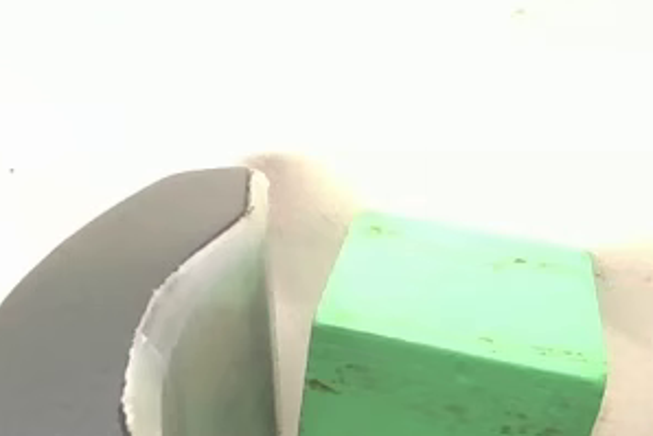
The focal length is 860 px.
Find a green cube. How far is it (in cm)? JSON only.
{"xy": [456, 353], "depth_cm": 11.6}
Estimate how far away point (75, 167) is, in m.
0.165
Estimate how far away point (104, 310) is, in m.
0.088
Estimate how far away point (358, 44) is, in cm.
14.0
